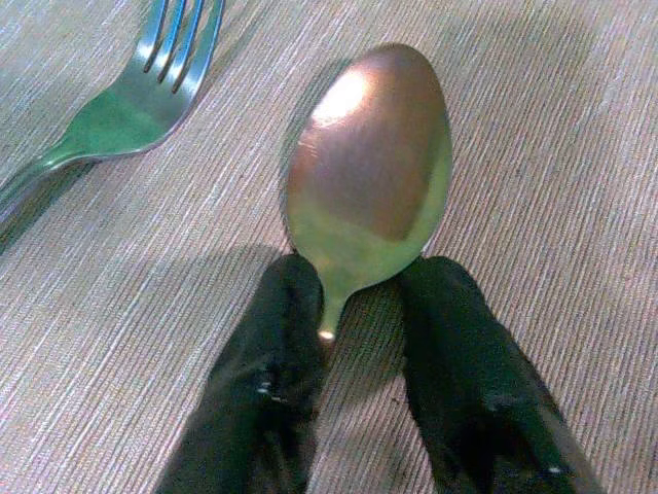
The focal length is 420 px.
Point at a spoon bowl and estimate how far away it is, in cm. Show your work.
Pixel: (370, 170)
Edges: (288, 191), (446, 191)
Span in pixels = 446 - 288 = 158 px
Real span ≈ 4.1 cm
Distance = focal length · real span / span in pixels = 420 · 4.1 / 158 = 10.9 cm
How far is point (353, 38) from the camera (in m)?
0.120
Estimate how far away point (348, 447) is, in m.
0.085
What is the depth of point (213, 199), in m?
0.106
